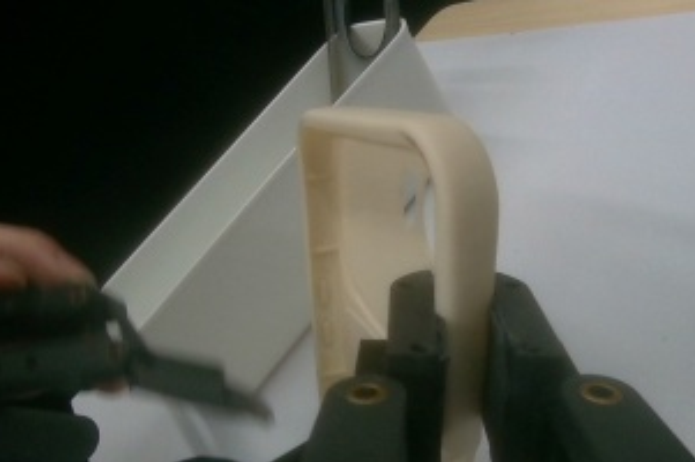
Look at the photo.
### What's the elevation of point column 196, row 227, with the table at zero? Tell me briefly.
Relative to the table, the height of point column 196, row 227 is 2.9 in.

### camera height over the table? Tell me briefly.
The lens's height over the table is 8.1 in.

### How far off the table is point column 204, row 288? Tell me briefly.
Relative to the table, the height of point column 204, row 288 is 3.1 in.

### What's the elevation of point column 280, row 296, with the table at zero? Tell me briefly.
Measured up from the table, point column 280, row 296 is at 1.5 in.

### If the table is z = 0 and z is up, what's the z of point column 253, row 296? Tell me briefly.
Point column 253, row 296 is 2.0 in above the table.

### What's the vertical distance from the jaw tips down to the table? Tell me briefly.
The fingertips are 5.0 in off the table.

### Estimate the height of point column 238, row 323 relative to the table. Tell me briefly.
Measured up from the table, point column 238, row 323 is at 1.9 in.

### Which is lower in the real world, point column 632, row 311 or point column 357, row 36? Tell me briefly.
Of point column 632, row 311 and point column 357, row 36, point column 632, row 311 is lower.

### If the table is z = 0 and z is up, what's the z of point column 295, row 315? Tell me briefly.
Point column 295, row 315 is 0.7 in above the table.

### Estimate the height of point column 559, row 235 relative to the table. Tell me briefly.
Relative to the table, the height of point column 559, row 235 is 0.0 in.

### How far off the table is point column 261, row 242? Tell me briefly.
Measured up from the table, point column 261, row 242 is at 2.8 in.

